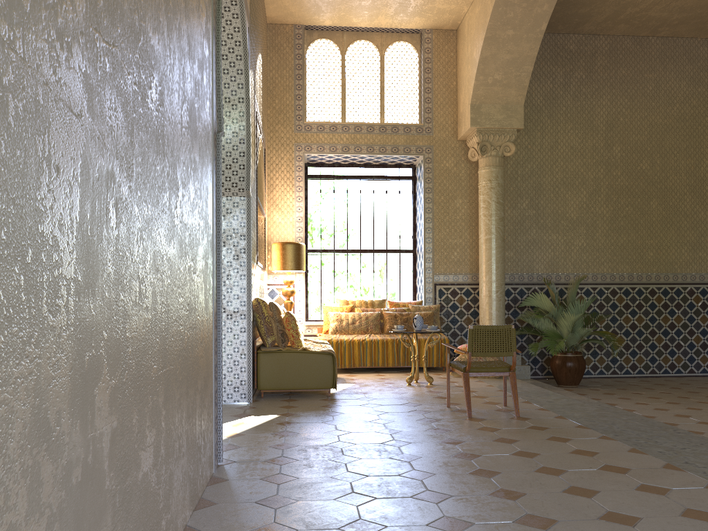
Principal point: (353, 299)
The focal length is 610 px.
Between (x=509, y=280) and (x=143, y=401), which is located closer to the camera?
(x=143, y=401)

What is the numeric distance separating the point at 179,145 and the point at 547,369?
1251cm

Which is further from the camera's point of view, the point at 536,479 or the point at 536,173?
the point at 536,173

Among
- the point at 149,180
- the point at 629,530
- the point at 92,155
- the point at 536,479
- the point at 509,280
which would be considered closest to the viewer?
the point at 92,155

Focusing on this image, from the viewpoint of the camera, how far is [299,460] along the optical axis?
5844 mm

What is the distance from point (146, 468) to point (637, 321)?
46.8 feet

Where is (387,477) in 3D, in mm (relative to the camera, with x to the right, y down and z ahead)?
(290, 1538, 5297)

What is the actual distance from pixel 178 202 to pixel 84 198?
1.75 metres

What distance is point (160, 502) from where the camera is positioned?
3419 mm

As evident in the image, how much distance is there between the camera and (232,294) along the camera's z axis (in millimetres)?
9173

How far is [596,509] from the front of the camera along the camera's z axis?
446 centimetres

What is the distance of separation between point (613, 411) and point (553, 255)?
240 inches

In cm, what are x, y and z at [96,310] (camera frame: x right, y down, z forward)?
(-99, 4, 236)

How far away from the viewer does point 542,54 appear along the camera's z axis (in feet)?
48.4

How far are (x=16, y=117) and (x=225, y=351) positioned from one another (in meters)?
7.63

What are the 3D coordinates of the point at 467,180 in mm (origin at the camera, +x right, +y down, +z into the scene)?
(2712, -2851, 14596)

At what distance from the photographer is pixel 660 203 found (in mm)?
14997

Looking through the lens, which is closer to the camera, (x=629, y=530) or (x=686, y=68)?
(x=629, y=530)

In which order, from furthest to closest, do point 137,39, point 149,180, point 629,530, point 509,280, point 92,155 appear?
point 509,280, point 629,530, point 149,180, point 137,39, point 92,155

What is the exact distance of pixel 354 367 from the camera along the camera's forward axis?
1311 cm

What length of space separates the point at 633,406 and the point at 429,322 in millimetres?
4550

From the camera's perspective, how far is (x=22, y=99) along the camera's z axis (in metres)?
1.74

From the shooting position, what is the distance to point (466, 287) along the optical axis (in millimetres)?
14574
